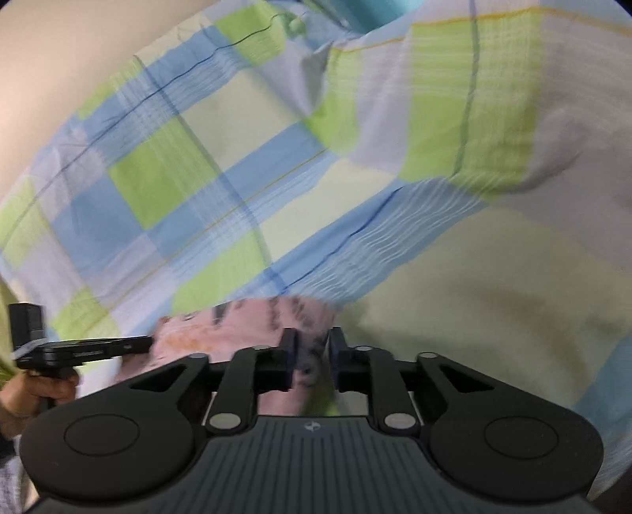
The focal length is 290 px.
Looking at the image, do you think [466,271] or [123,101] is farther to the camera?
[123,101]

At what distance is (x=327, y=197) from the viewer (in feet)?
1.229

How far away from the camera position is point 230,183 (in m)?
0.501

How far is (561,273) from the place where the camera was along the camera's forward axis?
0.388 feet

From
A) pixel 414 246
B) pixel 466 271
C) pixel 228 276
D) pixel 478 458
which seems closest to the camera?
pixel 478 458

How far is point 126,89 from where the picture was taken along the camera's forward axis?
16.30 inches

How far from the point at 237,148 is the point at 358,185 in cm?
26.3

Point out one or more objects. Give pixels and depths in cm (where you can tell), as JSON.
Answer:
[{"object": "beige wall", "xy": [59, 59]}, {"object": "checked sheet", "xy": [474, 297], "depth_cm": 14.8}]

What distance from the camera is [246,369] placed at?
0.264ft

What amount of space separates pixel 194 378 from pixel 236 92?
541 mm

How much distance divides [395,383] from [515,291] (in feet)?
0.355

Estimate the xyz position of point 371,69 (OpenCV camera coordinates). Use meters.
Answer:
(0.083, -0.270, 0.327)

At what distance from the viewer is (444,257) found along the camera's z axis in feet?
0.600

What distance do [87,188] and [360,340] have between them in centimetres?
55.3

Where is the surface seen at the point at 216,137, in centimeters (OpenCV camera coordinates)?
(-17.0, -24.2, 48.1)

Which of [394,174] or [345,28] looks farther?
[345,28]

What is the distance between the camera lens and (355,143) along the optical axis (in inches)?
16.41

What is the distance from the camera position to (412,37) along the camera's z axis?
0.786 feet
